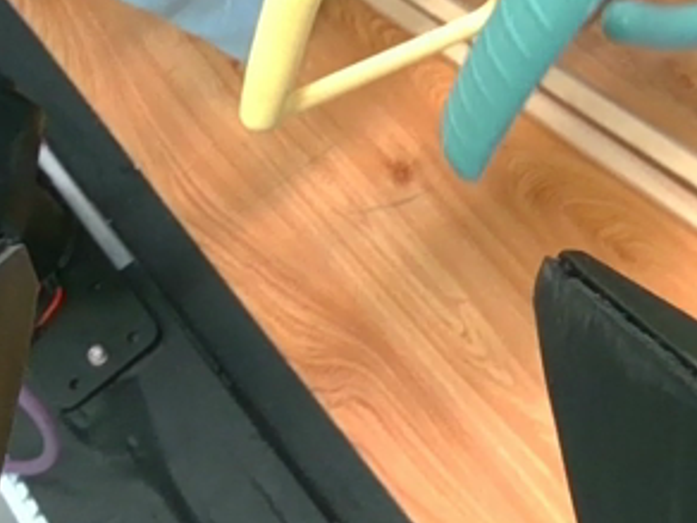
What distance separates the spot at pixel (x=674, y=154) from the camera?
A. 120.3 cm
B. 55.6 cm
B
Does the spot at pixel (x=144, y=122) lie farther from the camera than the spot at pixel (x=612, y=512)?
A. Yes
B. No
A
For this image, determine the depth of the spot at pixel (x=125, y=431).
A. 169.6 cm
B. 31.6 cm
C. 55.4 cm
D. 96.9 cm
C
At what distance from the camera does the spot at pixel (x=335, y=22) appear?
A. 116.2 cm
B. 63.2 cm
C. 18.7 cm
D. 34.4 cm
B
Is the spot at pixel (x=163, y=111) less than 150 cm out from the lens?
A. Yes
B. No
A
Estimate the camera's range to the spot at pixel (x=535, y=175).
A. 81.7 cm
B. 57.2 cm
B
